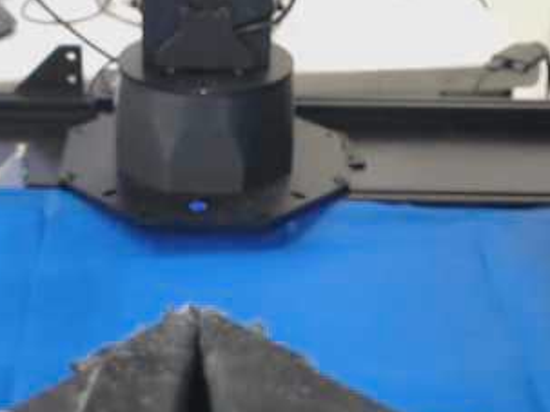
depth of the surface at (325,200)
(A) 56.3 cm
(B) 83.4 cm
B
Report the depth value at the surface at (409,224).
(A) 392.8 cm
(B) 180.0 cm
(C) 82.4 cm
C
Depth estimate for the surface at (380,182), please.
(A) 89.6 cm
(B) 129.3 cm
A
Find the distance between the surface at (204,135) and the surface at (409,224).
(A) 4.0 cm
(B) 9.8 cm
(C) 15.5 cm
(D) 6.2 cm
C
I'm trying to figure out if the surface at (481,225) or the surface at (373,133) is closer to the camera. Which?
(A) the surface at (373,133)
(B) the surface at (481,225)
B
